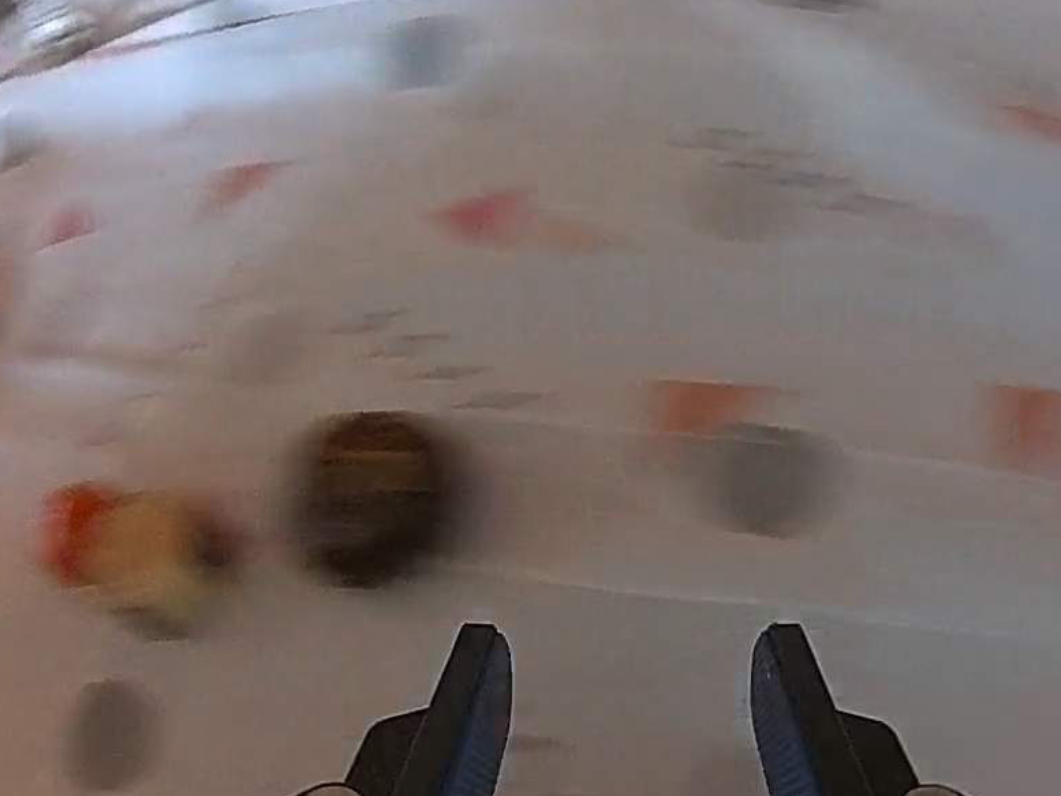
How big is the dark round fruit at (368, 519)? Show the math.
Physical span ~ 4.3 cm
Edge pixels: (343, 583), (410, 417)
Apparent span = sqrt((410 - 343)**2 + (583 - 417)**2) = 179 px
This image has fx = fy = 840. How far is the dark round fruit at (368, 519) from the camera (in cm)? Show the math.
Distance = focal length * physical span / apparent span = 840 * 4.3 / 179 = 20.2 cm
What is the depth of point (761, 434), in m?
0.204
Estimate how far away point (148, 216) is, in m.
0.276
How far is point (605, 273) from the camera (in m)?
0.235
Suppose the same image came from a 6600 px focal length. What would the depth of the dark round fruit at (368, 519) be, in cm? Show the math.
Distance = focal length * physical span / apparent span = 6600 * 4.3 / 179 = 158.5 cm
